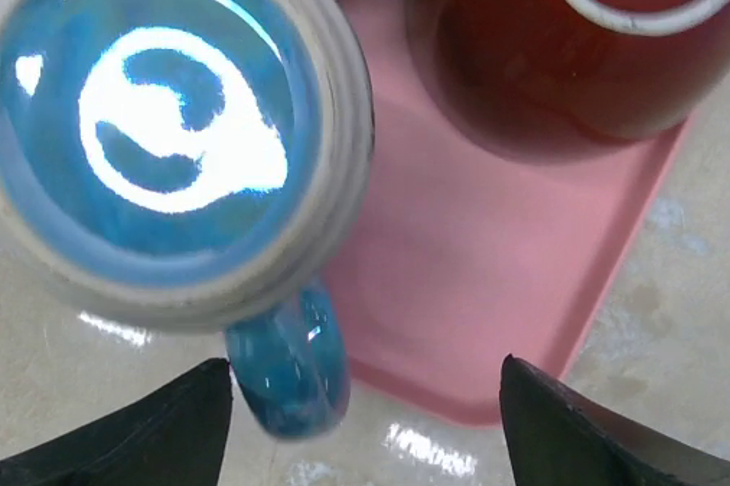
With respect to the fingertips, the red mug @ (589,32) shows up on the right side of the frame.
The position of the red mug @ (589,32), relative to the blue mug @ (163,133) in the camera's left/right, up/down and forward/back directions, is 3.6 inches right, 1.3 inches up and 1.2 inches forward.
